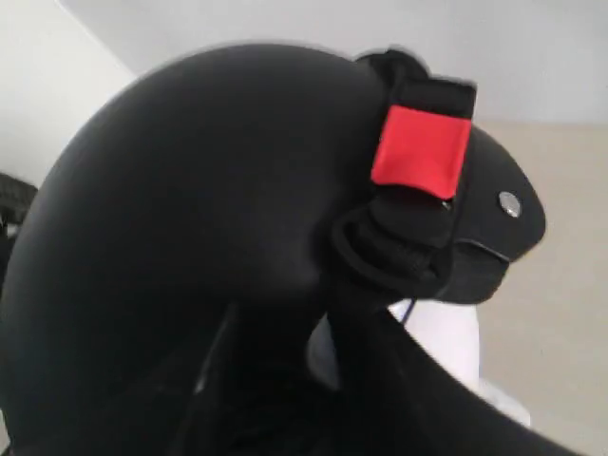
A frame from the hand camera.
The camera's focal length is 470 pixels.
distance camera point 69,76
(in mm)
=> I'd say 725 mm.
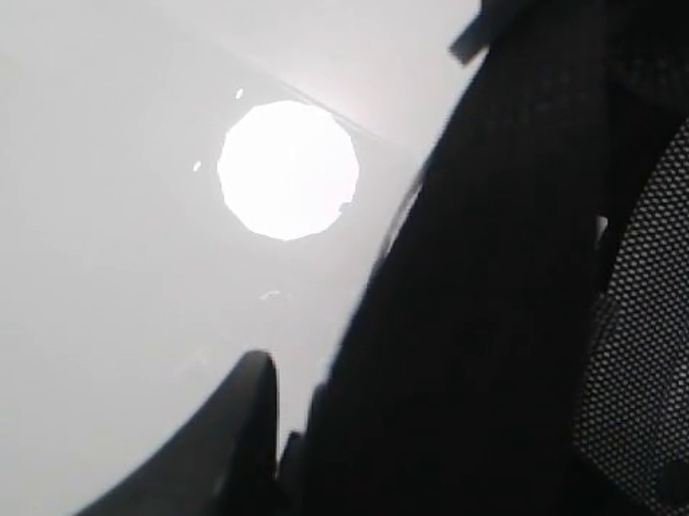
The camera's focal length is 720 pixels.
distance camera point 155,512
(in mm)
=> I'd say 74 mm.
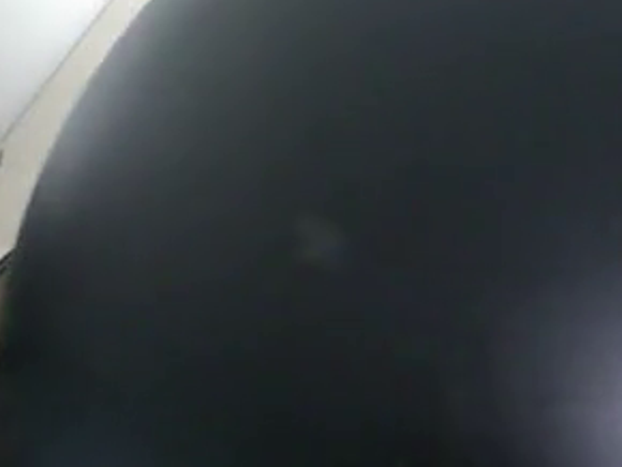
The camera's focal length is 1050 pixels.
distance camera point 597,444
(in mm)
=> I'd say 113 mm.
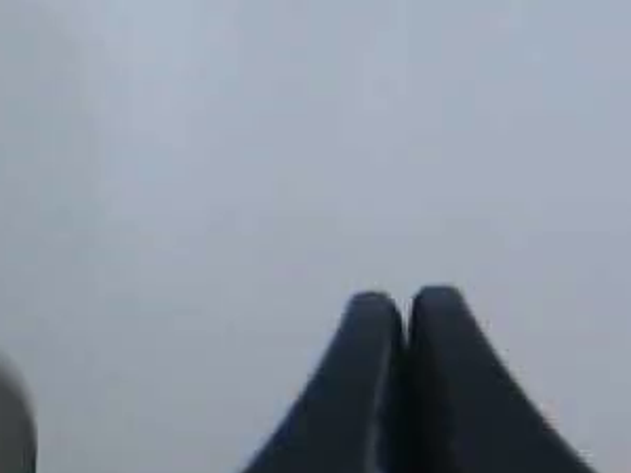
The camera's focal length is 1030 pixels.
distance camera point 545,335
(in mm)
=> I'd say 552 mm.
